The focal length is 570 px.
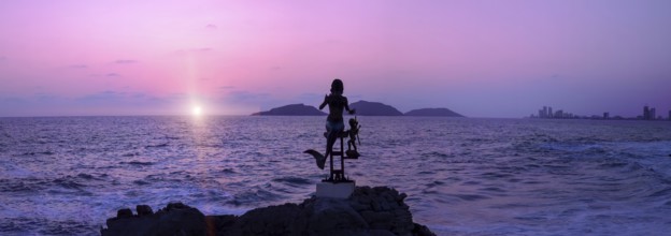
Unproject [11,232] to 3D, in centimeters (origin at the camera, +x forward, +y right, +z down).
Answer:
(1891, -1069, 378)

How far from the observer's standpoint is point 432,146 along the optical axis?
223 ft

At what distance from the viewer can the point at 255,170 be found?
1531 inches

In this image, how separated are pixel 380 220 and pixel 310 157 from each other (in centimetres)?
3703

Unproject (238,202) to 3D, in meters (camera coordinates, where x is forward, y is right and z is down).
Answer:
(25.11, -4.26, 3.70)

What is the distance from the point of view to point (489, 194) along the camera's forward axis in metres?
27.0

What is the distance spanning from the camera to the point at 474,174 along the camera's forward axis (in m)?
35.9

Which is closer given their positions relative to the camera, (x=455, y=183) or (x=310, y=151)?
(x=310, y=151)

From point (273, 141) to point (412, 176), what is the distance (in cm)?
4692

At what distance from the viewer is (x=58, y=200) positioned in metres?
25.6

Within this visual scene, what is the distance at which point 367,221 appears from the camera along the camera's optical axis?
34.5ft

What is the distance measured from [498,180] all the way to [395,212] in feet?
75.9

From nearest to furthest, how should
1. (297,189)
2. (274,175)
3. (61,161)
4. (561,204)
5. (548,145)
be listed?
(561,204), (297,189), (274,175), (61,161), (548,145)

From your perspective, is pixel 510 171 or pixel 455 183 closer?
pixel 455 183

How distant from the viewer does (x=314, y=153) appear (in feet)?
38.7

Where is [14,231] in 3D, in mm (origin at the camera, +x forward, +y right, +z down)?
(19047, -10662, 3768)

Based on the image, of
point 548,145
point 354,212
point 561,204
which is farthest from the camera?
point 548,145

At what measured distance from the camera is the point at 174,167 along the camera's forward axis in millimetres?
41219

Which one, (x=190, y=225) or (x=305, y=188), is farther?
(x=305, y=188)

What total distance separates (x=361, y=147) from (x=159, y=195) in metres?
38.7

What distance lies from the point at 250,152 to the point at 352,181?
152 ft

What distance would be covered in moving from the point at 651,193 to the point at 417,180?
37.6 feet

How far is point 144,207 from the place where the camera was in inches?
498
